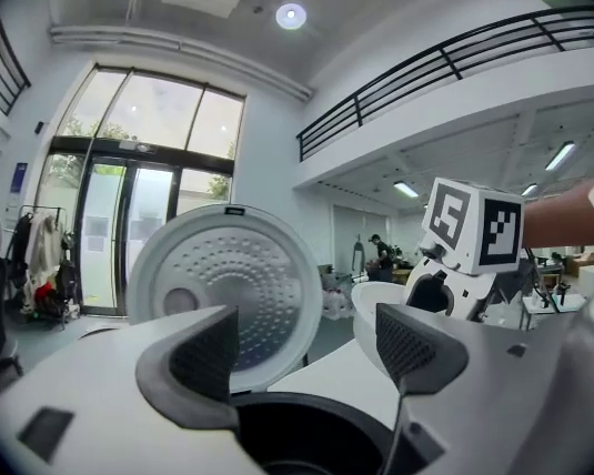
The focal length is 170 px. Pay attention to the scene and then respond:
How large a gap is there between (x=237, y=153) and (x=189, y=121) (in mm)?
1245

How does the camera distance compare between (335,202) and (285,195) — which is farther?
(335,202)

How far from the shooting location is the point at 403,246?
21.017 feet

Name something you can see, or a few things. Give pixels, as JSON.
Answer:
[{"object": "dark inner pot", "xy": [289, 454]}]

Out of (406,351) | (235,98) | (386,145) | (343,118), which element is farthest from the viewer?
(235,98)

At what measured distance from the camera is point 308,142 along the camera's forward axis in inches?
141.34

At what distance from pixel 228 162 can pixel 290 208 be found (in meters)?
1.653

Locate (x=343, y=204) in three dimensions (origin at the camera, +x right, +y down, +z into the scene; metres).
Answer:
(1.377, -0.969, 4.805)

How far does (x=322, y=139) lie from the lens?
3.263 m

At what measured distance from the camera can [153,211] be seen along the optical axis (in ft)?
8.217

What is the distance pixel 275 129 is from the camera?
11.713 ft

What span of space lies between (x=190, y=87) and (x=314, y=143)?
3.185m

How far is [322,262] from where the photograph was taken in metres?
4.244

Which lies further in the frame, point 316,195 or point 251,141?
point 316,195

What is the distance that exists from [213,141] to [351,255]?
185.16 inches

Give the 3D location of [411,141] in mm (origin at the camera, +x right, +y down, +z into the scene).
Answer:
(1509, -1271, 1747)

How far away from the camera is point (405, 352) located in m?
0.102

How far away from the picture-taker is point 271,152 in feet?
11.512
